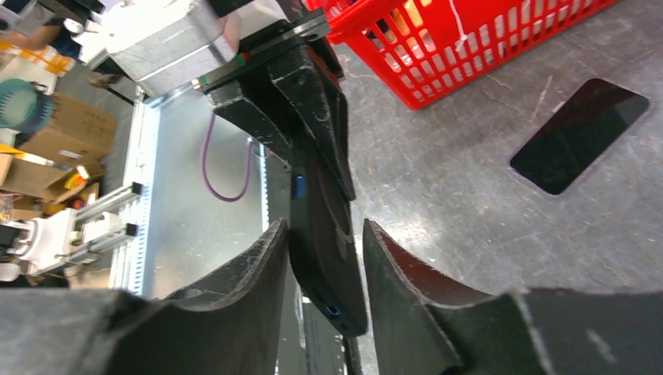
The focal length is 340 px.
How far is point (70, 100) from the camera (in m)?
2.690
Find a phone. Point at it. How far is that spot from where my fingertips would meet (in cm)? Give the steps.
Where the fingertips would meet: at (325, 228), depth ≈ 14.9 cm
Phone: at (603, 108), depth ≈ 38.7 cm
Ahead = object depth − fingertip depth = 38.7 − 14.9 = 23.8 cm
Right of the fingertips ≈ 32.0 cm
Down from the fingertips ≈ -11.0 cm
Total distance = √(ahead² + right² + down²) = √(23.8² + 32.0² + (-11.0)²) = 41.4 cm
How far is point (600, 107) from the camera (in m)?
0.389
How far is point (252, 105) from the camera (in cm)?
18.2
